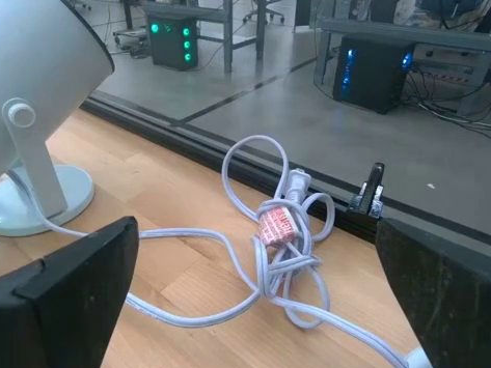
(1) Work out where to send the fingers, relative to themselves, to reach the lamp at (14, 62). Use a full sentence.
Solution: The end effector reaches the lamp at (14, 62) with its fingertips after moving 16.2 centimetres left, 5.6 centimetres up and 15.9 centimetres forward.
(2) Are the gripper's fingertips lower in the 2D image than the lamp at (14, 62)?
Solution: Yes.
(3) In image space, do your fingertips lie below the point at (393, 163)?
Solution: Yes.
